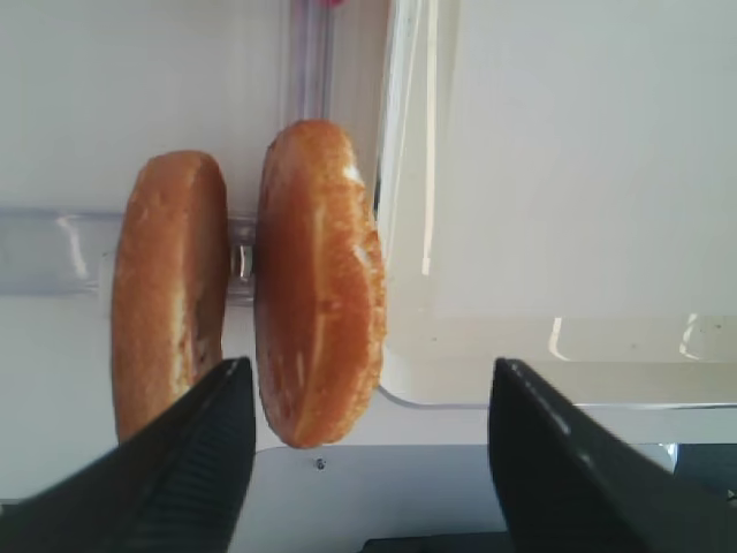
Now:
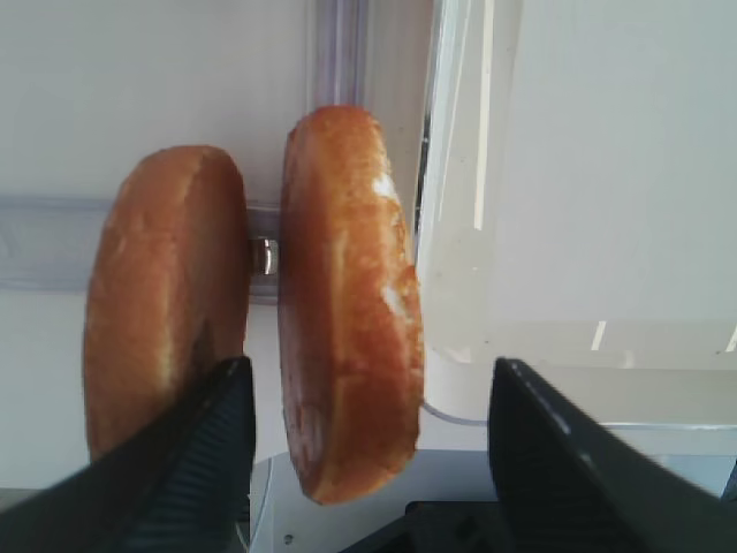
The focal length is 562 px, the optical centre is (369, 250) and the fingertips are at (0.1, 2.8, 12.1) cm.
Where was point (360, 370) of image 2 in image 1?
[336, 309]
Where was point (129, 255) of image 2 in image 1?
[151, 221]
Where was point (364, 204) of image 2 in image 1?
[337, 184]
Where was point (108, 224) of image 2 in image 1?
[132, 200]
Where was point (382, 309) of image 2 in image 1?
[353, 260]
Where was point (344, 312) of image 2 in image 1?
[323, 264]
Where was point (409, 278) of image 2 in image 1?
[373, 239]
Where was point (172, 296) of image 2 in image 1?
[185, 254]
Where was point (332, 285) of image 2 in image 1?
[313, 244]
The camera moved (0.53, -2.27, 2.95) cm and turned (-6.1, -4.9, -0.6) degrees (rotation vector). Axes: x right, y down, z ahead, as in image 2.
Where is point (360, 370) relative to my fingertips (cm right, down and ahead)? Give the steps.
Match in image 1: (336, 309)
Lens distortion: small
Without the rotation = (336, 309) rotated by (6.1, 4.9, 0.6) degrees = (384, 249)
Parallax in y = 249 − 370 = -121 px
Pixels from centre = 249 − 250 = -1 px
Depth = (focal length × move down − pixels from centre × move ahead) / parallax = (562 × (-2.27) − (-1) × 2.95) / (-121) = (-1275.74 − (-2.95)) / (-121) = -1272.79 / (-121) = 10.5 cm
Right of the camera = (x − centre x) × depth / focal length = (360 − 369) × 10.5 / 562 = -0.2 cm
Down from the camera = (y − centre y) × depth / focal length = (370 − 250) × 10.5 / 562 = 2.2 cm
Offset = (right, down, depth) − fingertips = (-0.2, 2.2, 10.5) − (0.1, 2.8, 12.1) = (-0.3, -0.6, -1.6) cm
Is that point where the fingertips would close? maybe
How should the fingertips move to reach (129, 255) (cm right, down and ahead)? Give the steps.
Match in image 1: (151, 221)
Lens distortion: small
Without the rotation = (151, 221) rotated by (6.1, 4.9, 0.6) degrees = (203, 160)
Parallax in y = 160 − 255 = -95 px
Pixels from centre = 160 − 250 = -90 px
Depth = (focal length × move down − pixels from centre × move ahead) / parallax = (562 × (-2.27) − (-90) × 2.95) / (-95) = (-1275.74 − (-265.5)) / (-95) = -1010.24 / (-95) = 10.6 cm
Right of the camera = (x − centre x) × depth / focal length = (129 − 369) × 10.6 / 562 = -4.5 cm
Down from the camera = (y − centre y) × depth / focal length = (255 − 250) × 10.6 / 562 = 0.1 cm
Offset = (right, down, depth) − fingertips = (-4.5, 0.1, 10.6) − (0.1, 2.8, 12.1) = (-4.6, -2.7, -1.5) cm
Is that point where the fingertips would close? no
